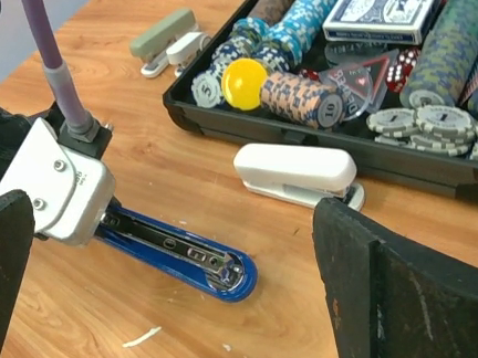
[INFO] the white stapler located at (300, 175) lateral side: right
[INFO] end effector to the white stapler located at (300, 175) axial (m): 0.13
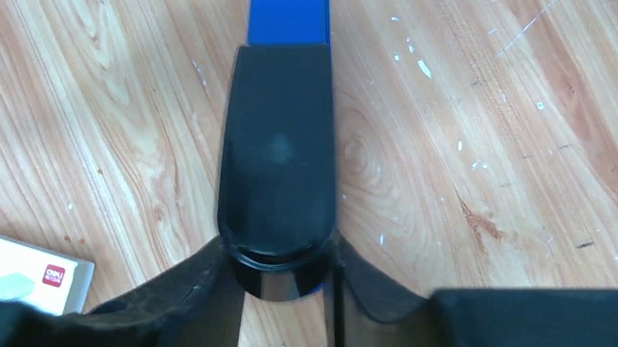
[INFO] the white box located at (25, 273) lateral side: left
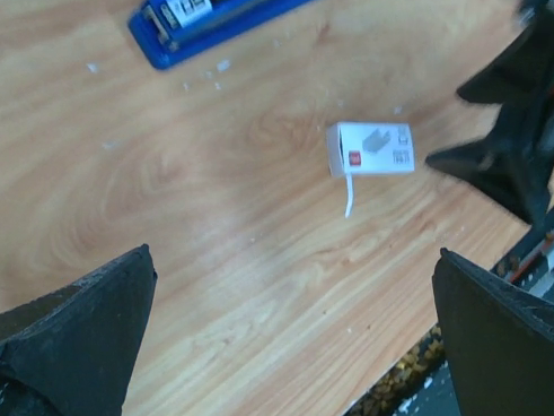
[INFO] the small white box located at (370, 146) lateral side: right
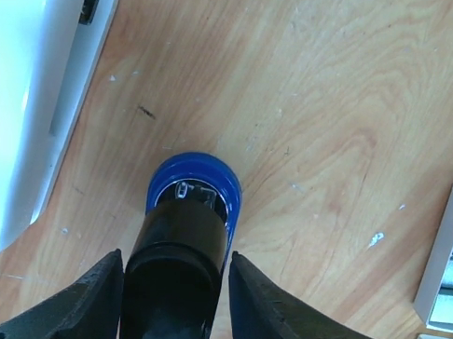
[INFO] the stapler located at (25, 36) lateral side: left
